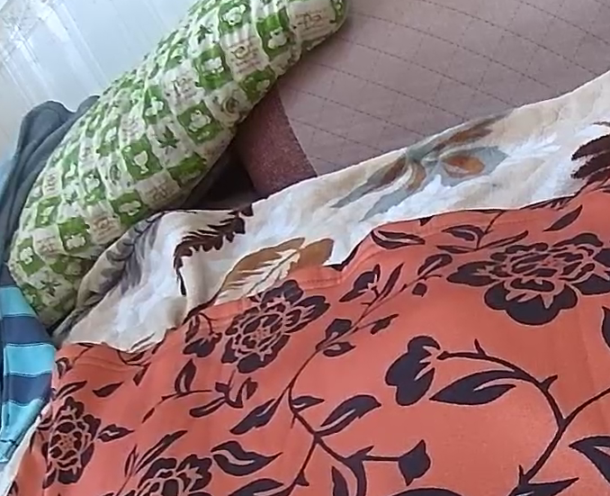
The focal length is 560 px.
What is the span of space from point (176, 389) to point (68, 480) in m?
0.100

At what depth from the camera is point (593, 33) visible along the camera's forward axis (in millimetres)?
464

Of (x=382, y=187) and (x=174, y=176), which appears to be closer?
(x=382, y=187)

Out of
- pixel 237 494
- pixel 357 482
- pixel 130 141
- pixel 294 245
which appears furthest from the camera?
pixel 130 141

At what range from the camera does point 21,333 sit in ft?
2.027

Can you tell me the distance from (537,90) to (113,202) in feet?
1.505

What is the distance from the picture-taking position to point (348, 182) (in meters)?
0.519

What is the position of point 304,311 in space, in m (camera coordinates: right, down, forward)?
(0.000, 0.037, 0.328)

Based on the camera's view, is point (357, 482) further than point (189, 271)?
No

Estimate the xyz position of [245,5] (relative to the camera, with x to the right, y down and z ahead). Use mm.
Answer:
(-77, -252, 537)

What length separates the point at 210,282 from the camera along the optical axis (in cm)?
51.3

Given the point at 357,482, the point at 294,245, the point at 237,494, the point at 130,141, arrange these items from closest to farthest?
the point at 357,482
the point at 237,494
the point at 294,245
the point at 130,141

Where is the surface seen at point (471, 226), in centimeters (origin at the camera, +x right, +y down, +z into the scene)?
(9.0, -1.3, 29.7)

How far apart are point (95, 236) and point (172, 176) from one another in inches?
4.62

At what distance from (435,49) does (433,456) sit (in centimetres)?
46.1

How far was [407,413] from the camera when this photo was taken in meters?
0.186

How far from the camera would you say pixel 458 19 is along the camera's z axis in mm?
517

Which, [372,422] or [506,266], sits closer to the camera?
[372,422]

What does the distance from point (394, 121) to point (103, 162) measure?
0.322 meters

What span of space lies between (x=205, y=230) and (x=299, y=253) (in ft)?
0.500

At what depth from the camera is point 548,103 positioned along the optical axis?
1.378 feet

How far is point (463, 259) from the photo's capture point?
0.257 m

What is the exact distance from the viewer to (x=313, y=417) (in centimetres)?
22.7
